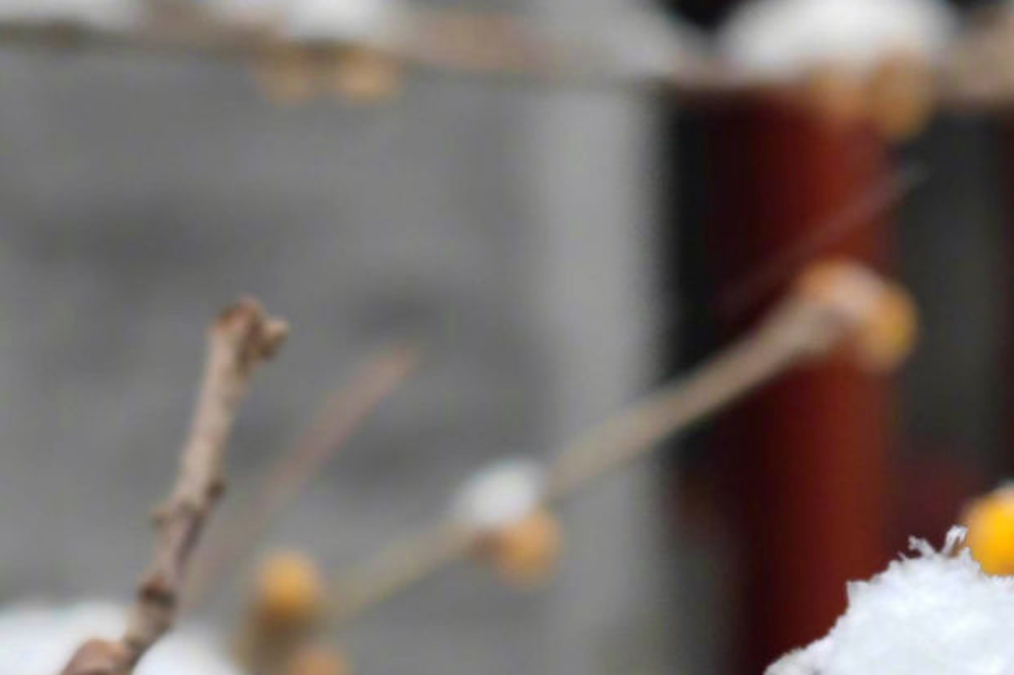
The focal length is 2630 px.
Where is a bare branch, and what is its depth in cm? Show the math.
Pixel: (199, 467)
Edge pixels: (132, 665), (253, 298)
Span in pixels = √((253 - 132)² + (665 - 298)²) = 386 px
Physical span ≈ 1.9 cm
Distance from the camera = focal length · physical span / span in pixels = 2630 · 1.9 / 386 = 12.9 cm
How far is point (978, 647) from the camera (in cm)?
11.4
